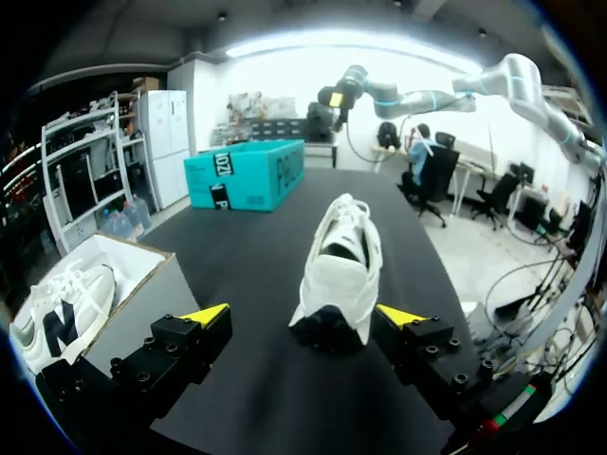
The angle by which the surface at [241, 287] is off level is 0 deg.
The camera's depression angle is 29 deg.
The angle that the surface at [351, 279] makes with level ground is 76 deg.
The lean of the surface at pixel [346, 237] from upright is 80 deg.
